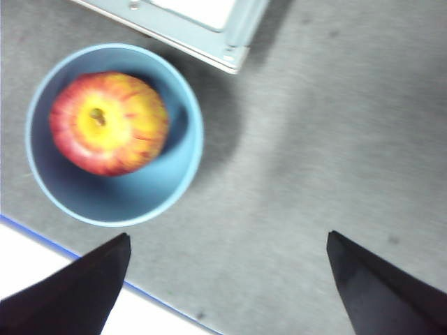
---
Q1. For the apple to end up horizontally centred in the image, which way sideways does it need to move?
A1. right

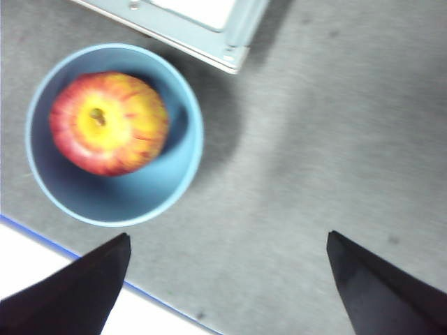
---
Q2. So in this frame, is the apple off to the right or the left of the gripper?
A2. left

